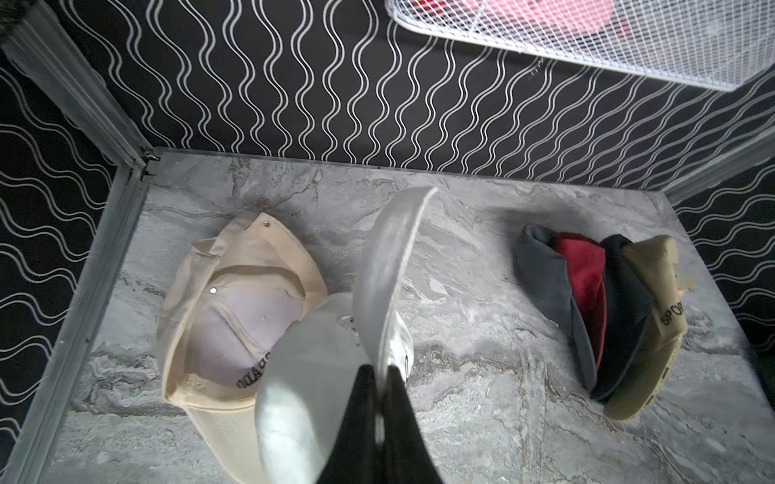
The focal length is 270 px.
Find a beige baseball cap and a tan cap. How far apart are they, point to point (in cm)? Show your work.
Beige baseball cap: pixel (248, 284), depth: about 38.6 cm
Tan cap: pixel (650, 256), depth: about 38.3 cm
Offset in the image plane: about 57.1 cm
Depth offset = 38.6 - 38.3 = 0.3 cm
Total distance = sqrt(offset in the image plane^2 + depth offset^2) = sqrt(57.1^2 + 0.3^2) = 57.1 cm
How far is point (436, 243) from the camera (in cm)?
48.3
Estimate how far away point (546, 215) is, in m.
0.560
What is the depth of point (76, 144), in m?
0.377
